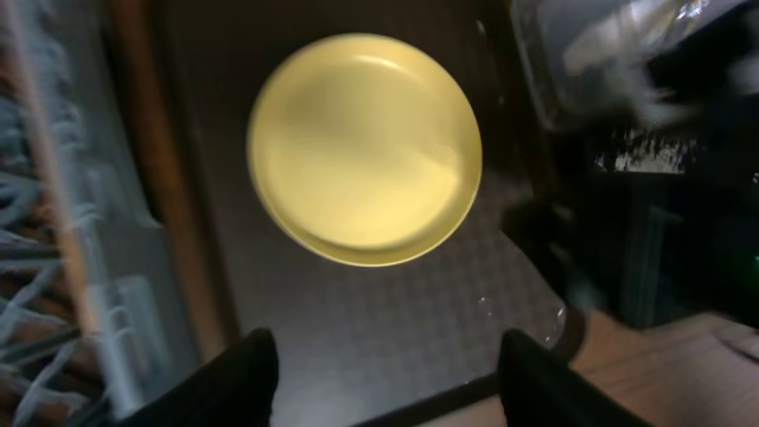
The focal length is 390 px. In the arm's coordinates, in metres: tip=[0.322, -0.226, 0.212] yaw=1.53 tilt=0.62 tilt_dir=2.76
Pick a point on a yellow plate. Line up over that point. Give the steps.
Yellow plate: pixel (364, 148)
Going straight down, the gripper lands at: (317, 288)
Offset right in the picture ≈ 0.034 m
Offset up in the picture ≈ 0.114 m
Picture right, in the arm's axes = (cos(yaw), sin(yaw)) = (cos(1.53), sin(1.53)) = (0.041, 0.999)
Picture up, in the arm's axes = (-sin(yaw), cos(yaw)) = (-0.999, 0.041)
Move = offset right × picture right + offset up × picture up = 0.034 × (0.041, 0.999) + 0.114 × (-0.999, 0.041) = (-0.112, 0.039) m
Goal = tip + move = (0.322, -0.226) + (-0.112, 0.039) = (0.210, -0.187) m
Distance to move = √((-0.112)² + 0.039²) = 0.119 m
Lined up to begin with (within 0.02 m)? 0.119 ≥ 0.02, so no
